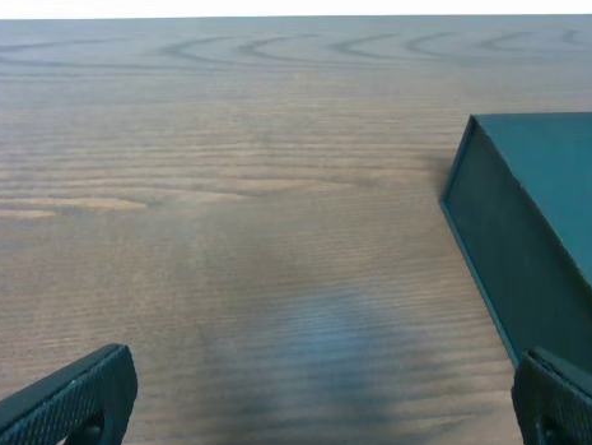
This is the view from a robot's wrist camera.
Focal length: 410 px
<question>Looking at this photo, is the surface at (x=199, y=318) farther from the camera than the surface at (x=588, y=241)?
A) No B) Yes</question>
<answer>B</answer>
<question>How far does the surface at (x=213, y=31) lie from the point of view of this shot?
A) 20.4 inches B) 32.4 inches C) 51.4 inches</question>
<answer>A</answer>
<question>Pick the farther one: the surface at (x=225, y=338) or the surface at (x=453, y=43).
A) the surface at (x=225, y=338) B) the surface at (x=453, y=43)</question>
<answer>B</answer>
